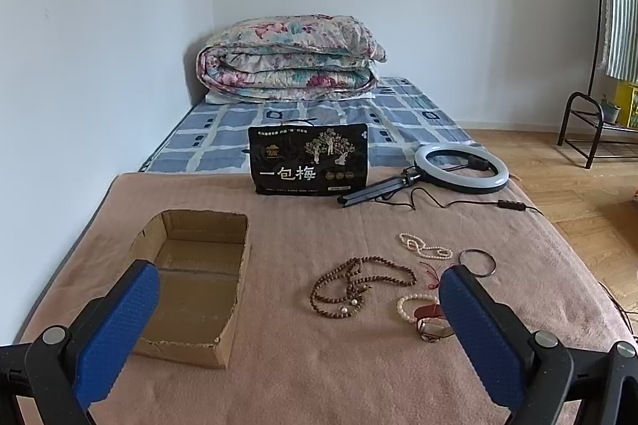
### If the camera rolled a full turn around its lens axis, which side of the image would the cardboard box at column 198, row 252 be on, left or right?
left

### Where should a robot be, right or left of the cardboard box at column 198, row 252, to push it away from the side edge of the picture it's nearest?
left

